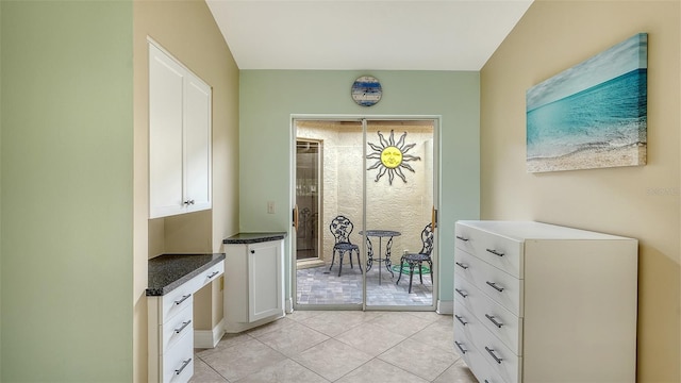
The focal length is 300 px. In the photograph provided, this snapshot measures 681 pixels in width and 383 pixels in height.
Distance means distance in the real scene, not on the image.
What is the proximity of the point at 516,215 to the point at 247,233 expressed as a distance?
2.61m

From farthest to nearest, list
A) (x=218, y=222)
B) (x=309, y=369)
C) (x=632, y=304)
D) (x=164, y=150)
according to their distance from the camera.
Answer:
(x=218, y=222)
(x=309, y=369)
(x=164, y=150)
(x=632, y=304)

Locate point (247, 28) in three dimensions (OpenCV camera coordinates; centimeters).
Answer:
(-84, -147, 273)

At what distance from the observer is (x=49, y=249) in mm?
1525

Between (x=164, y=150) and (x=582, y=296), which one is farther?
(x=164, y=150)

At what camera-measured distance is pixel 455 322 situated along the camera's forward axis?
2.34 metres

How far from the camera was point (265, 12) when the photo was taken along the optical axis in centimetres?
253

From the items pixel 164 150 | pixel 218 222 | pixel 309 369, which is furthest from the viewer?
pixel 218 222

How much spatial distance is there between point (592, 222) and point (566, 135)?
54 centimetres

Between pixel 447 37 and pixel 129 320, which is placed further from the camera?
pixel 447 37

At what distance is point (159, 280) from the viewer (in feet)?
5.79

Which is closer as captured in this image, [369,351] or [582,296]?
[582,296]

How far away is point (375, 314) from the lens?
3.33 meters

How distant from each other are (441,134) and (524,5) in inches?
52.2

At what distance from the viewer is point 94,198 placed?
1521mm

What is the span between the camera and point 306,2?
243cm

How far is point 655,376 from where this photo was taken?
1382mm

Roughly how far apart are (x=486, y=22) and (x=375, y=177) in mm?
1780

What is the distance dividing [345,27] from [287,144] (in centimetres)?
130

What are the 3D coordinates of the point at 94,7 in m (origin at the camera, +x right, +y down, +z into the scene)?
(-1.24, -0.92, 1.52)

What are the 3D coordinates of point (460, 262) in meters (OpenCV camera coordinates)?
(0.89, 0.53, 2.26)

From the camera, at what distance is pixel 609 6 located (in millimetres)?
1609

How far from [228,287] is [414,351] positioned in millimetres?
1764
